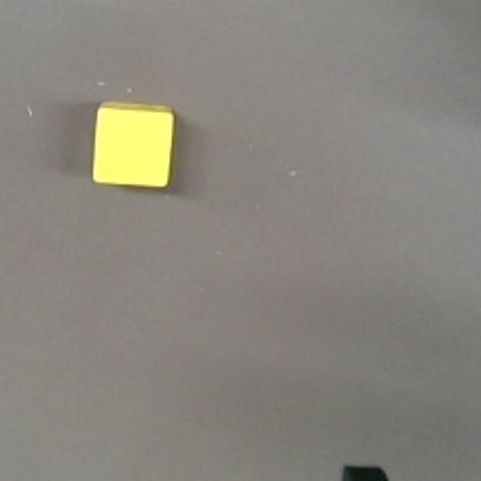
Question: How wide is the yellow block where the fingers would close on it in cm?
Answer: About 5.1 centimeters.

